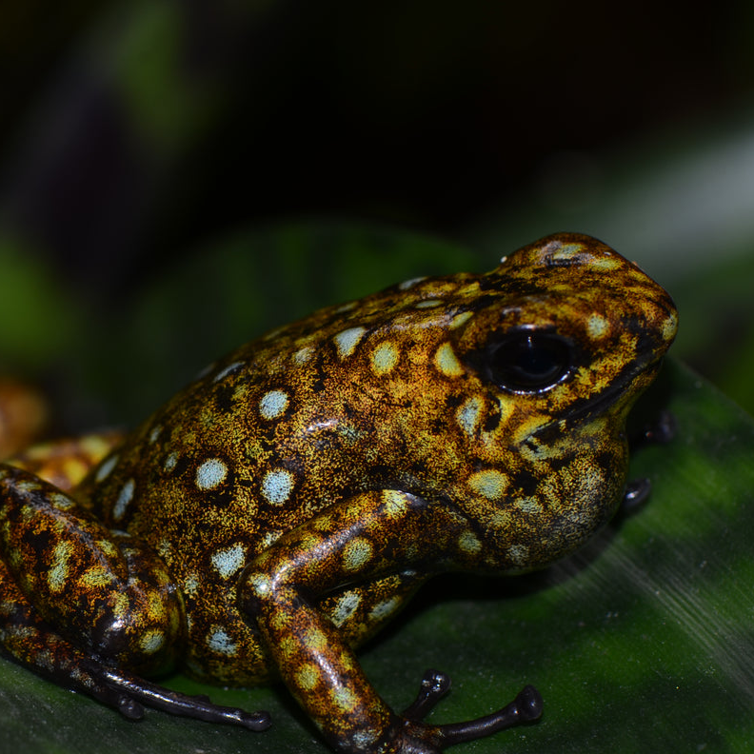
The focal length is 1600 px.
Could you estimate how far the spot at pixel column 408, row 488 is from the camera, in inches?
Somewhere near 2.8 in.
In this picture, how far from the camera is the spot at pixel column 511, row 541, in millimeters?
The depth is 68 mm.
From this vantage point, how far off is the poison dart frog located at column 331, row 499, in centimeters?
7.0 cm.
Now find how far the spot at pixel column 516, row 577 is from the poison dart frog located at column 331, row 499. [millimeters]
Around 9 mm, point to point.
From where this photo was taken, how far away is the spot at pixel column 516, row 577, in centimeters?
About 7.2 cm from the camera.
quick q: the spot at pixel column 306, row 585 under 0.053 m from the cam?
No
